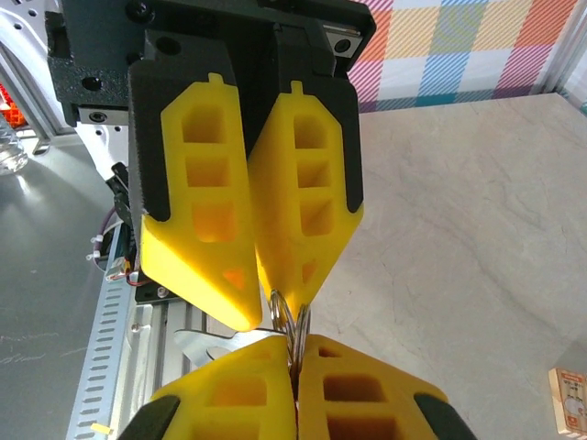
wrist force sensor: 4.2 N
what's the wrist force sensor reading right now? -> the wrist force sensor reads 4.2 N.
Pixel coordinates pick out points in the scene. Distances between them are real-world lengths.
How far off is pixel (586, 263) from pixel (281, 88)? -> approx. 53.7 cm
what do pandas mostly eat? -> pandas mostly eat bamboo.
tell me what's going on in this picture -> two pairs of robot gripper fingers come together around some metal rings with a flat silver piece, above a pale marbled surface with checked fabric behind it.
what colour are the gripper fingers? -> yellow
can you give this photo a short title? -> grippers meeting at a metal ring
